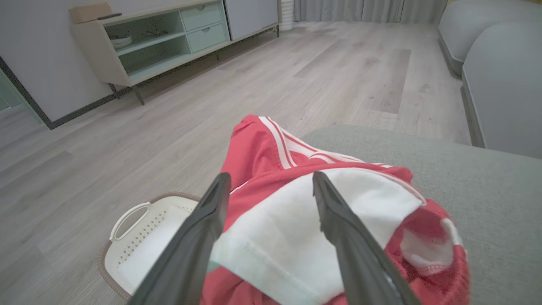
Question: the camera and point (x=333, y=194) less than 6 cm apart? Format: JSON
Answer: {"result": false}

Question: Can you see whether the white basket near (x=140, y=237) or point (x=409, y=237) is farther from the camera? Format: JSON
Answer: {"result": "white basket near (x=140, y=237)"}

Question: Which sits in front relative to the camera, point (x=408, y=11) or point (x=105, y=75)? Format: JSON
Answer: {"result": "point (x=105, y=75)"}

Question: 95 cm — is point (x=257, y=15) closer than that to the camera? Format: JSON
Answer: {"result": false}

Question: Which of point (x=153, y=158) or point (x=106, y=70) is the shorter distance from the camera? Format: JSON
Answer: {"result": "point (x=153, y=158)"}

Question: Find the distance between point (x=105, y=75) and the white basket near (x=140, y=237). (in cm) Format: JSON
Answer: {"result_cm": 133.1}

